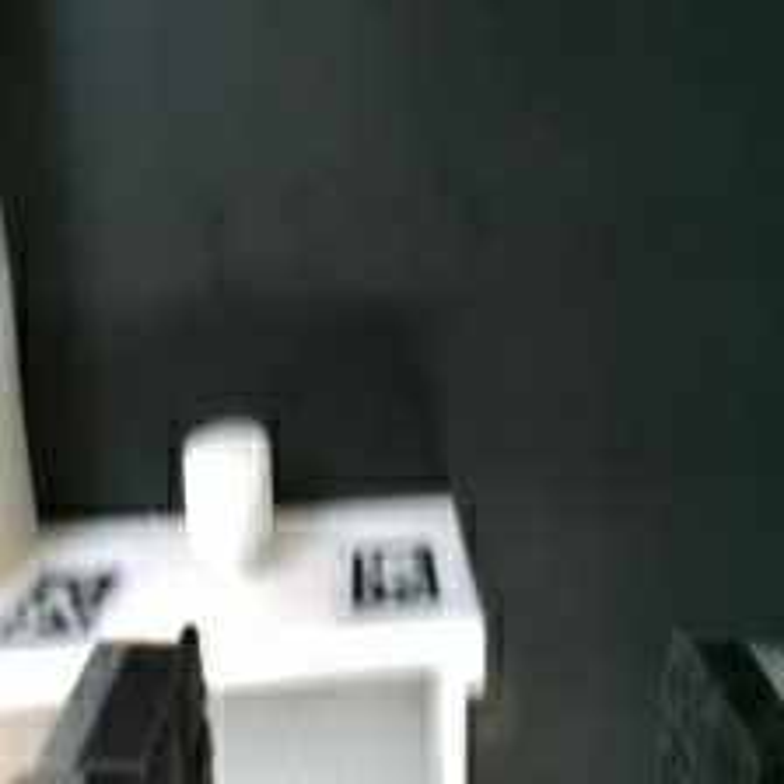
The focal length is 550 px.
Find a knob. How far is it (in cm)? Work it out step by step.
Position in the image: (225, 491)
Edges: (183, 497), (271, 497)
Size in the image = 271 - 183 = 88 px
Physical size ~ 1.9 cm
Depth = focal length * physical size / size in the image = 550 * 1.9 / 88 = 11.9 cm
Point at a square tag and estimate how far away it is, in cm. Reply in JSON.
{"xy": [393, 575], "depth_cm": 12.9}
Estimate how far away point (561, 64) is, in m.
0.14
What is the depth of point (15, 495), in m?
0.14
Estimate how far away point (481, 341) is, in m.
0.15
